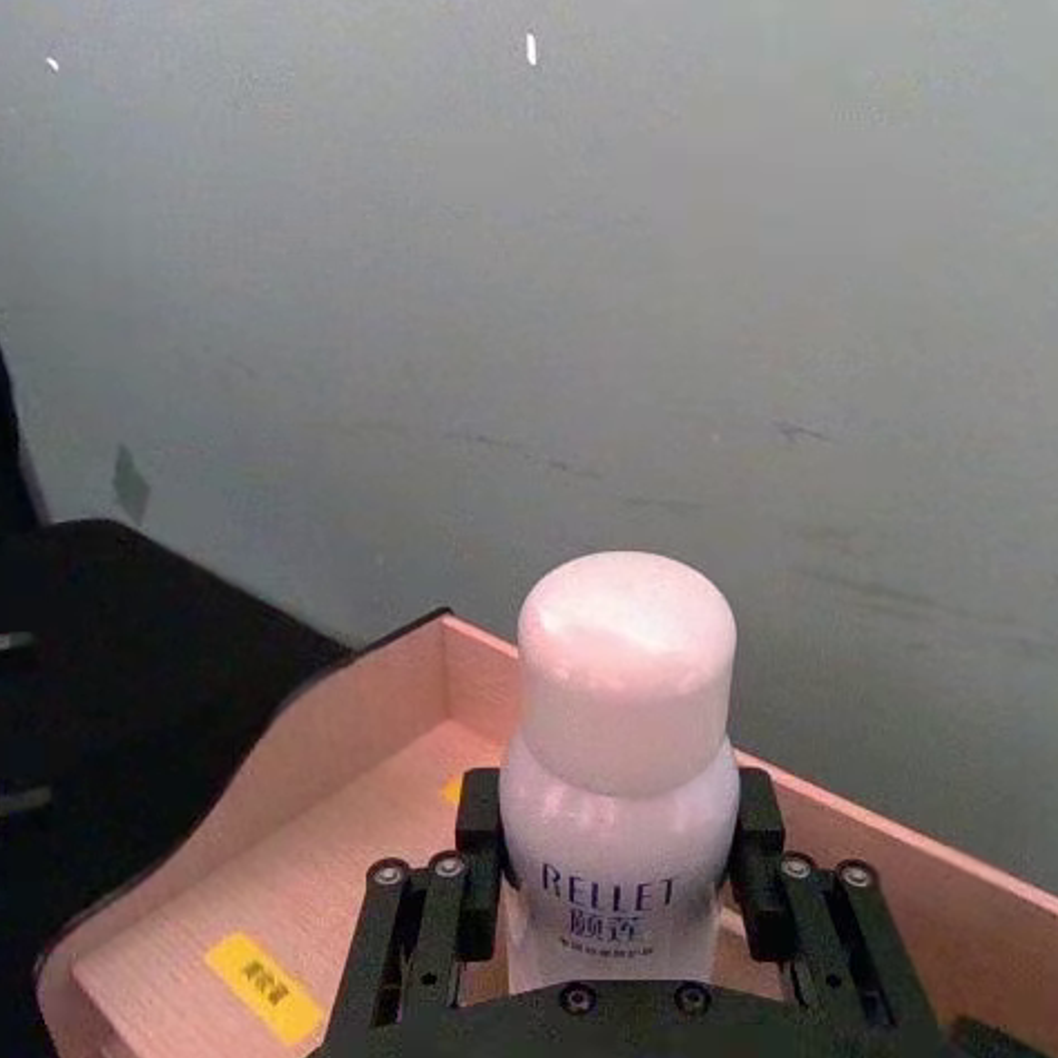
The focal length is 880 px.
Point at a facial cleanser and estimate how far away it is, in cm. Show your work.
Position in the image: (621, 820)
Edges: (500, 773), (737, 769)
Span in pixels = sqrt((737 - 500)^2 + (773 - 769)^2) = 237 px
Real span ≈ 3.9 cm
Depth = focal length * real span / span in pixels = 880 * 3.9 / 237 = 14.5 cm
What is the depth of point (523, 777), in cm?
14.2
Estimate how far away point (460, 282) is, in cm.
43.6
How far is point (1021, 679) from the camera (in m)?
0.328
